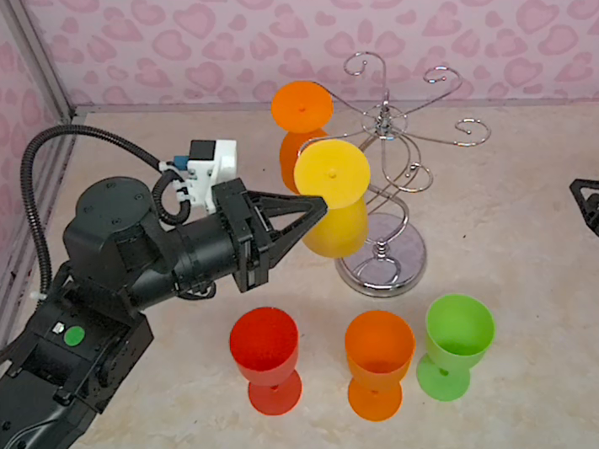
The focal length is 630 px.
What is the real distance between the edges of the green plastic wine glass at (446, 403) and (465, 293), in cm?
19.7
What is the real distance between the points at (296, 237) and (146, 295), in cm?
14.0
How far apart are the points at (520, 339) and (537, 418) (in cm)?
11.3
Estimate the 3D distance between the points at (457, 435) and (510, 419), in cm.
7.7
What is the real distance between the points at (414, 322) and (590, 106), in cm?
69.9
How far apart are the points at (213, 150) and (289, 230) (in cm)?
11.6
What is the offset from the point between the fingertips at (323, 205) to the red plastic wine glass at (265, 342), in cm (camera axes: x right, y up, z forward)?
-7.5, -18.3, 17.8
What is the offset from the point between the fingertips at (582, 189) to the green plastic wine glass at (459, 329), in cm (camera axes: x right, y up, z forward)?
-14.7, -18.4, 3.4
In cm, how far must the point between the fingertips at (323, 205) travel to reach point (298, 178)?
3.8
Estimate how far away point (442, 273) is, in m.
1.00
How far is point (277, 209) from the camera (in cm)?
60.6
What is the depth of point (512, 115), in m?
1.22
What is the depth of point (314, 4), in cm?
109.1
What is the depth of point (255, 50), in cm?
116.7
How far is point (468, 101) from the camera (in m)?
1.26
